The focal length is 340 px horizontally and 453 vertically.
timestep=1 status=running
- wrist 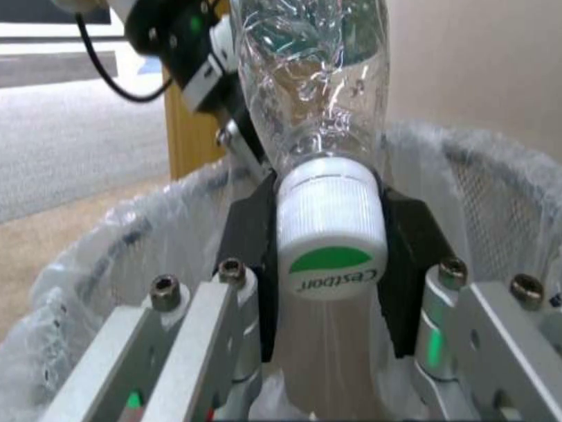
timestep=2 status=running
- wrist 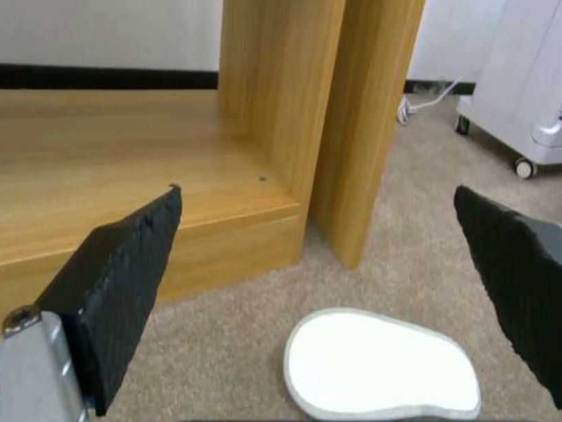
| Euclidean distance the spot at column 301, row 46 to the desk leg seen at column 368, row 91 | 4.5 inches |
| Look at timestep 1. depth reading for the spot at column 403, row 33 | 33.7 inches |
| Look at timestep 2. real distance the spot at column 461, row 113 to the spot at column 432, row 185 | 12.8 inches |
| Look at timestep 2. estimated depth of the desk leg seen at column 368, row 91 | 19.6 inches |
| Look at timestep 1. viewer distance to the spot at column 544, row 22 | 24.9 inches |
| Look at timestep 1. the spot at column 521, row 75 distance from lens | 26.8 inches |
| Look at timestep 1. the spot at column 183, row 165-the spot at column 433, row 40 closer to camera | The spot at column 183, row 165 |
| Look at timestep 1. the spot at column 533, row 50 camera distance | 25.8 inches |
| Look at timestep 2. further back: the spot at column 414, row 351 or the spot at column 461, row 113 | The spot at column 461, row 113 |
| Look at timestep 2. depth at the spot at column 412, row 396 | 15.7 inches |
